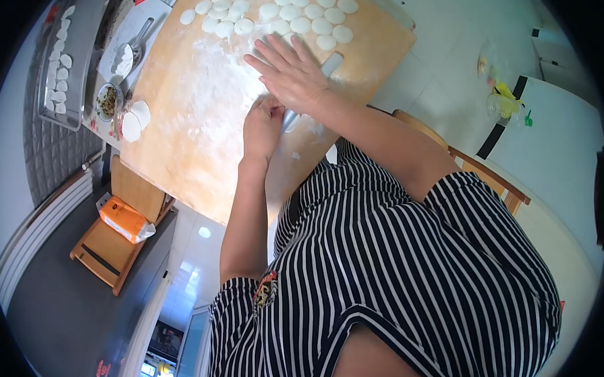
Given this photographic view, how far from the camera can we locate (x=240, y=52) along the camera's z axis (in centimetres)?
34.5

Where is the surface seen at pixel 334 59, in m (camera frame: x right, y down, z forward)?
(0.064, -0.256, 0.344)

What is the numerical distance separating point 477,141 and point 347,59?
5.298 ft

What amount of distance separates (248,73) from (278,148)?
0.607 ft

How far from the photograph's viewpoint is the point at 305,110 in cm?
35.9

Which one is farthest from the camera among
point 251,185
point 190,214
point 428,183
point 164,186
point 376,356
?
point 190,214

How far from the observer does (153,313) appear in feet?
4.72

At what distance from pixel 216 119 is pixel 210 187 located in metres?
0.18

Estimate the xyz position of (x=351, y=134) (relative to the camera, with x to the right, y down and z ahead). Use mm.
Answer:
(81, -88, 318)

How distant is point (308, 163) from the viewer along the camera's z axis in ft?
1.56

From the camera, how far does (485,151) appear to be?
1.20 metres

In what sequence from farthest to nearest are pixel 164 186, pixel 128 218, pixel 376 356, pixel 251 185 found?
pixel 128 218, pixel 164 186, pixel 251 185, pixel 376 356

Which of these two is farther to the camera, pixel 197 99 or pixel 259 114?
pixel 197 99

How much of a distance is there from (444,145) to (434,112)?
1.685ft

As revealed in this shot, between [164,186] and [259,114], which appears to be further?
[164,186]

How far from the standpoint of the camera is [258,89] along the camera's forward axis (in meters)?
0.39

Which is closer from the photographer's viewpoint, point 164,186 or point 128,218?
point 164,186

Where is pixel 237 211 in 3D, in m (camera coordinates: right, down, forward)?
(-0.107, 0.039, 0.330)

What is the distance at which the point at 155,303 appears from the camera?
4.991 feet

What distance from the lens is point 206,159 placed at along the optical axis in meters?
0.46

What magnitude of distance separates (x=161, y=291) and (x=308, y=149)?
2366 mm

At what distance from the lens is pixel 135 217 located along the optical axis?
0.92m

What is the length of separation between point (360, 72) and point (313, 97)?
139 mm
